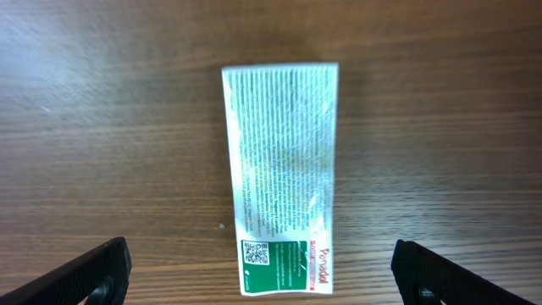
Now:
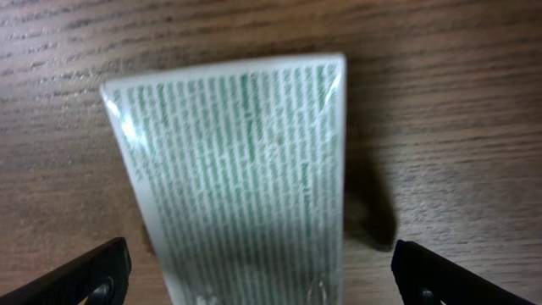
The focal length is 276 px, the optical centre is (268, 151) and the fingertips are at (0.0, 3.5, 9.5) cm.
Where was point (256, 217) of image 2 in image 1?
[290, 142]
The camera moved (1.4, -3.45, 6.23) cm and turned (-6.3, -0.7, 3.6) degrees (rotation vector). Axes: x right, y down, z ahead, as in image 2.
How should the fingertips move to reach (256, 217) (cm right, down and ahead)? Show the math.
Match in image 1: (290, 142)
Lens distortion: small
Without the rotation = (290, 142) rotated by (6.3, 0.7, -3.6) degrees = (292, 110)
Disparity in y = 110 − 217 = -107 px
Pixels from centre = 110 − 151 = -41 px
Depth = (focal length × move down − pixels from centre × move ahead) / disparity = (276 × (-3.45) − (-41) × 6.23) / (-107) = (-952.2 − (-255.43)) / (-107) = -696.77 / (-107) = 6.5 cm
Right of the camera = (x − centre x) × depth / focal length = (256 − 268) × 6.5 / 276 = -0.3 cm
Down from the camera = (y − centre y) × depth / focal length = (217 − 151) × 6.5 / 276 = 1.6 cm
Offset = (right, down, depth) − fingertips = (-0.3, 1.6, 6.5) − (0.0, 3.5, 9.5) = (-0.3, -1.9, -3.0) cm
Between the fingers? no
